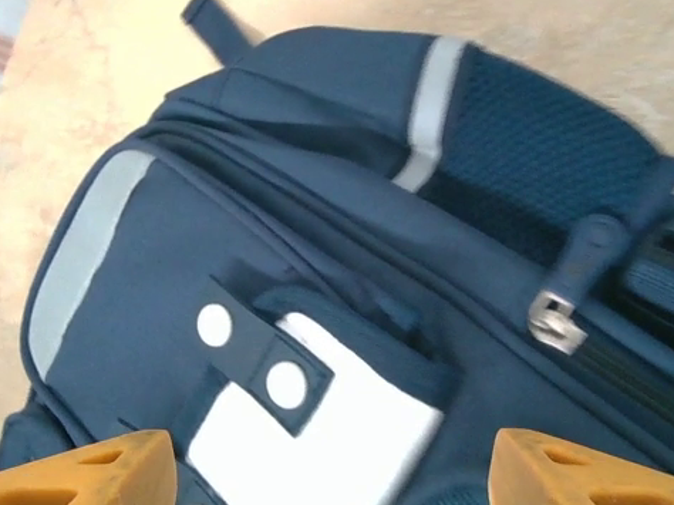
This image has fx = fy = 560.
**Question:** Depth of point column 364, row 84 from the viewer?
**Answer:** Close to 197 mm.

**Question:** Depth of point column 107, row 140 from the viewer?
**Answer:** Close to 424 mm.

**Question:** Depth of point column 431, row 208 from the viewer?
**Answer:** Close to 172 mm.

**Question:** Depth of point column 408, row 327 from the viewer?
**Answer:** Close to 160 mm.

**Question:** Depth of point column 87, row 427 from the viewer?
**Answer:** Close to 227 mm.

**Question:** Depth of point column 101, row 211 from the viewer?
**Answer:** Close to 240 mm.

